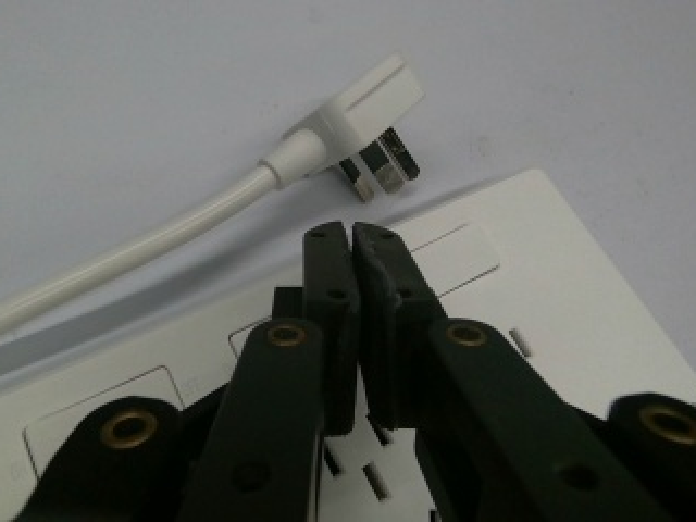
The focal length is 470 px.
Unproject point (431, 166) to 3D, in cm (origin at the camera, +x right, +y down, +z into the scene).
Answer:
(2.9, -3.3, 16.9)

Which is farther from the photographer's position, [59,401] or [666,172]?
[666,172]

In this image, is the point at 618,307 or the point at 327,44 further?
the point at 327,44

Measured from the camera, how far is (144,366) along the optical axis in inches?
3.87

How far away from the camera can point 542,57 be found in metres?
0.20

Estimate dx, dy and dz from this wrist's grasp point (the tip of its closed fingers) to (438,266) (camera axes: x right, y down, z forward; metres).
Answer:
(0.021, -0.006, 0.010)

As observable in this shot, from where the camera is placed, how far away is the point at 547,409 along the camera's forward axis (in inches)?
2.34

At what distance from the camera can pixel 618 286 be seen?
135mm

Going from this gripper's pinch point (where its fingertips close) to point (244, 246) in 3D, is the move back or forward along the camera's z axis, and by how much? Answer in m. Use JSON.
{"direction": "forward", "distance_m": 0.028}

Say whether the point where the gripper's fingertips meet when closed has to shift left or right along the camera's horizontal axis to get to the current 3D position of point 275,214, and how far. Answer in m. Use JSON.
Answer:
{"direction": "left", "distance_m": 0.025}

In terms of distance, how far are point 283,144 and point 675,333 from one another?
14.4cm

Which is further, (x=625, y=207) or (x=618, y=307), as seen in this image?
(x=625, y=207)

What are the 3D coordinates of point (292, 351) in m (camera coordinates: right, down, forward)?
(-0.008, 0.013, 0.068)

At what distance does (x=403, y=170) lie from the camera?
151 millimetres

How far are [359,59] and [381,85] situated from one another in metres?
0.06

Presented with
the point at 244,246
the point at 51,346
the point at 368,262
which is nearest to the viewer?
the point at 368,262

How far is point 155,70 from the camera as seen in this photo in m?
0.16

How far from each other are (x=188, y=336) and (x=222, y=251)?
0.04 m

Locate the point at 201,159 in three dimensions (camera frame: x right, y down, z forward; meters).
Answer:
(-0.047, -0.033, 0.149)

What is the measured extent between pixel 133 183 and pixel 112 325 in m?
0.04

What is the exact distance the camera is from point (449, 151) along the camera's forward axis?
17.3 cm

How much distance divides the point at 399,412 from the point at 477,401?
0.02 meters

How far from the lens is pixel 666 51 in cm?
22.7

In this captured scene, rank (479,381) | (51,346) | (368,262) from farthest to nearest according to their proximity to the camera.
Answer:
(51,346) > (368,262) > (479,381)

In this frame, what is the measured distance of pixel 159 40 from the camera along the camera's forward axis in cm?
16.4

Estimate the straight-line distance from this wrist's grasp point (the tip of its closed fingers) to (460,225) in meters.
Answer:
0.04
